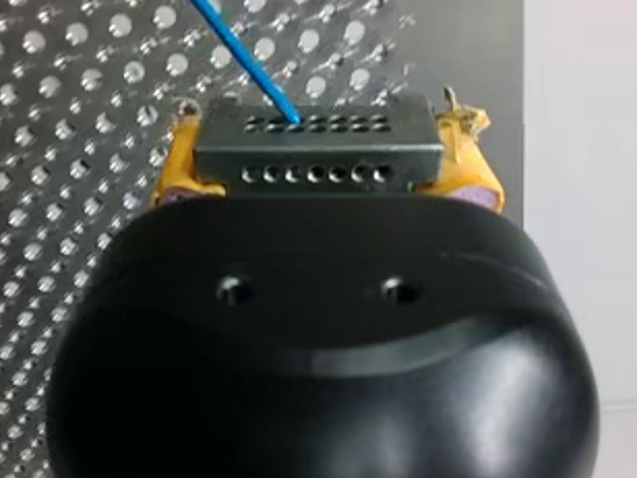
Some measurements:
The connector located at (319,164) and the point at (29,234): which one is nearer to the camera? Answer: the connector located at (319,164)
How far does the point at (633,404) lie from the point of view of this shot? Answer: roughly 115.1 cm
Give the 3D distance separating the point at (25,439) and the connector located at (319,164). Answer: roughly 35.5 cm
